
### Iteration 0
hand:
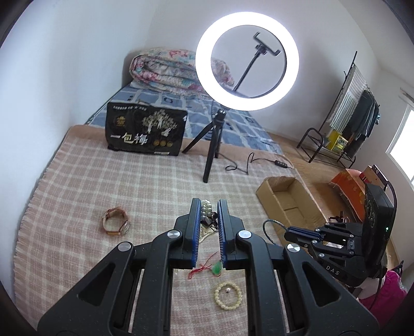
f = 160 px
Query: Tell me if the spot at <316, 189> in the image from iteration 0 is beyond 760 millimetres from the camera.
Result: yes
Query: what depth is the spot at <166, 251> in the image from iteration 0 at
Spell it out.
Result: sixty-four millimetres

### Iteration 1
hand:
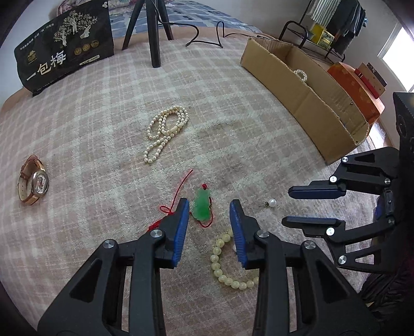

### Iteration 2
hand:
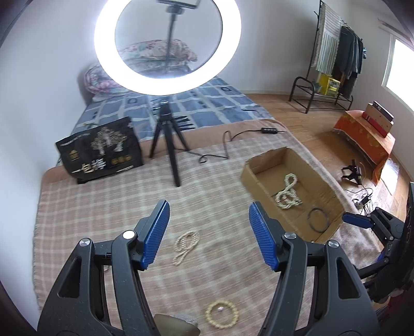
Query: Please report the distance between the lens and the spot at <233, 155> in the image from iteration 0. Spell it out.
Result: six hundred eleven millimetres
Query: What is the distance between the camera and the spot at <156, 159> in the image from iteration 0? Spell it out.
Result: four hundred sixty millimetres

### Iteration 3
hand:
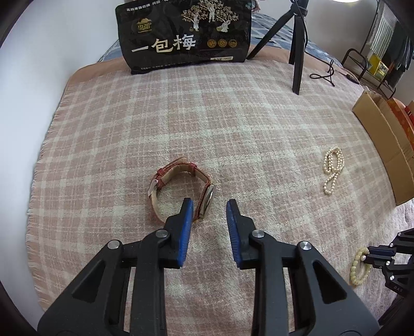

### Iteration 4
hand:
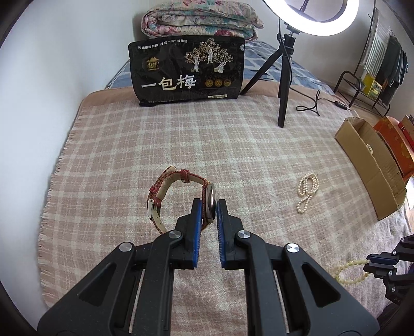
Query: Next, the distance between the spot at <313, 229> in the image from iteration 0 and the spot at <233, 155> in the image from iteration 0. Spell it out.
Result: four hundred eight millimetres
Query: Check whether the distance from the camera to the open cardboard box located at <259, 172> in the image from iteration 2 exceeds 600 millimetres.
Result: no

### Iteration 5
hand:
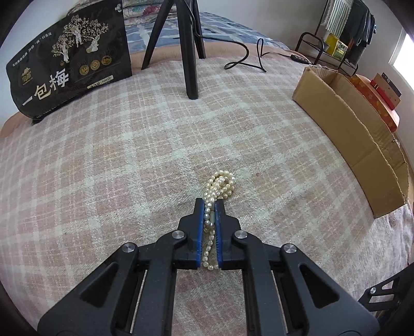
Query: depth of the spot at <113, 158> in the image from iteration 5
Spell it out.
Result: one hundred thirty-eight millimetres
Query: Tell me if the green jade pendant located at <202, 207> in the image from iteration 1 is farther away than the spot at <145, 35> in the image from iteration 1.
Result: no
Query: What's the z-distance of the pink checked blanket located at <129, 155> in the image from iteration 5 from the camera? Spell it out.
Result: one hundred forty-two millimetres
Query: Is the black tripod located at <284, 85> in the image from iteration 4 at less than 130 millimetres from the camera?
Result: no
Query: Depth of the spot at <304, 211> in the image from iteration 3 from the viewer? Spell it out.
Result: one hundred forty-three millimetres
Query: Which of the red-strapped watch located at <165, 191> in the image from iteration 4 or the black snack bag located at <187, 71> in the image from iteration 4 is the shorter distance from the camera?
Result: the red-strapped watch
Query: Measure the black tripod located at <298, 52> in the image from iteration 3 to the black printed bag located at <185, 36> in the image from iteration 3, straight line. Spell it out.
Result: two hundred two millimetres
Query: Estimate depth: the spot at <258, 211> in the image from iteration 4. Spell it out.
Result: two hundred millimetres
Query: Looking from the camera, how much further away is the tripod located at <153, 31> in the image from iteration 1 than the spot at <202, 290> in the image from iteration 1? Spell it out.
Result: eighty-four millimetres
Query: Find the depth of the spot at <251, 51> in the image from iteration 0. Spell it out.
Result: one thousand two hundred ninety-one millimetres
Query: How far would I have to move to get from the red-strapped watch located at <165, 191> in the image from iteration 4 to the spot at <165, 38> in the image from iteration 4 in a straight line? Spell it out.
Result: two hundred eighty-three millimetres
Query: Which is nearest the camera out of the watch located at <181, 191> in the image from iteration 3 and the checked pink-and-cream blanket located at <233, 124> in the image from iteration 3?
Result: the watch
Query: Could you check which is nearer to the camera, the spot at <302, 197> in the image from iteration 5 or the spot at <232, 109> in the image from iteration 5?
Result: the spot at <302, 197> in the image from iteration 5
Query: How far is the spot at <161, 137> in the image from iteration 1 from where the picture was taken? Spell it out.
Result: one hundred seventy millimetres
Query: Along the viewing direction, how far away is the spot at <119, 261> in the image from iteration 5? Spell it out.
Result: fifty-three millimetres
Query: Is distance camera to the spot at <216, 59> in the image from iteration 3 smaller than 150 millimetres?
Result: no
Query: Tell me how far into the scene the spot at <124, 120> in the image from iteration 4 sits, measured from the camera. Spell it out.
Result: two hundred eighty-five millimetres
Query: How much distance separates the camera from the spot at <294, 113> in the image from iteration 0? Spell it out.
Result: one thousand eight hundred fifty-two millimetres
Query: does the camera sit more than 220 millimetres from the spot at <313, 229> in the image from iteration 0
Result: yes
